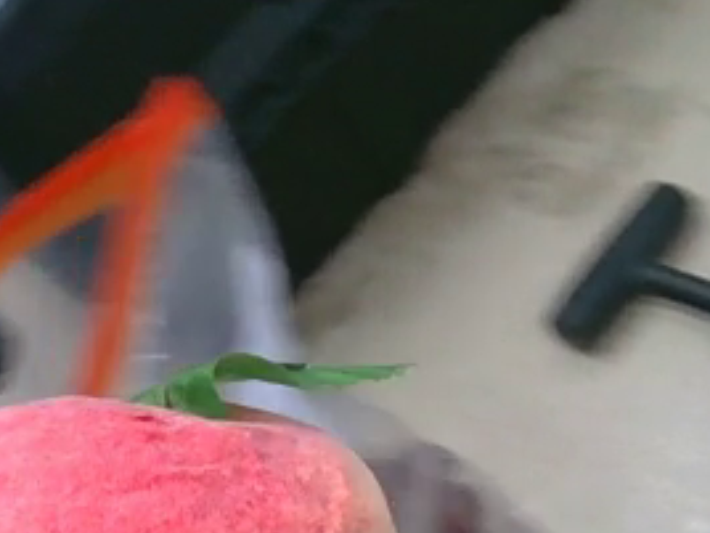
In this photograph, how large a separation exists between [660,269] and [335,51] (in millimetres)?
155

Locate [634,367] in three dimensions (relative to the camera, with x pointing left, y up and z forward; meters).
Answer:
(-0.104, -0.040, 0.460)

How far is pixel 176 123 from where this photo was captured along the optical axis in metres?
0.25

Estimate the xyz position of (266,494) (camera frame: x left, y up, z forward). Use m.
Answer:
(0.010, -0.026, 0.130)

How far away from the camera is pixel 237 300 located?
0.27 meters

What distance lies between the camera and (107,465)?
12.7cm

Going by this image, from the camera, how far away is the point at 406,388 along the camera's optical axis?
1.650 feet

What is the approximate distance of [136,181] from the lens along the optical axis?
0.809 ft

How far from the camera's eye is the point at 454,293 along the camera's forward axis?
52.5cm

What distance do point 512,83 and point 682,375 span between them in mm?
197

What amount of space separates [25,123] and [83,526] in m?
0.34

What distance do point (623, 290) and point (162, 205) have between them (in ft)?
0.86

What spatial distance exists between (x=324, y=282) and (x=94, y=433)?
1.433 feet

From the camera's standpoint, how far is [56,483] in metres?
0.12

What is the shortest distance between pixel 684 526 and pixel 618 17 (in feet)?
0.89

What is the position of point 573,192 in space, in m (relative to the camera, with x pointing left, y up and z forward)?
(-0.092, 0.030, 0.531)

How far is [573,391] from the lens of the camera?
18.36 inches

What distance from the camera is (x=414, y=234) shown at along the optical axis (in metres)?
0.56
